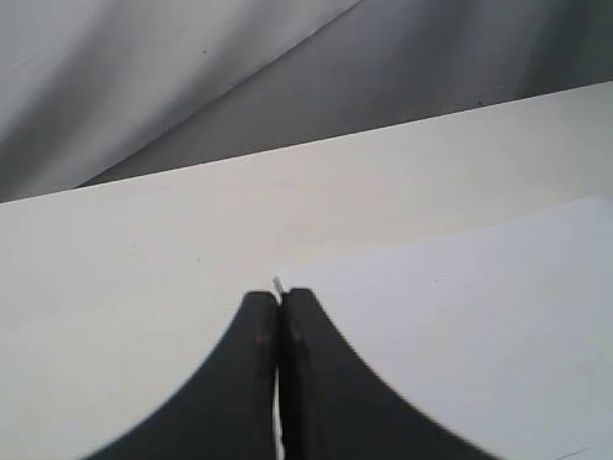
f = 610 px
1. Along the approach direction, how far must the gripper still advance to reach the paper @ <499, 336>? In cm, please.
Roughly 24.6 centimeters
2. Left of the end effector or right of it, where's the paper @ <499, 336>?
Right
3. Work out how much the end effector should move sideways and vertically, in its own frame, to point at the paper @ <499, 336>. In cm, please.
Right by 14.7 centimeters, down by 15.7 centimeters
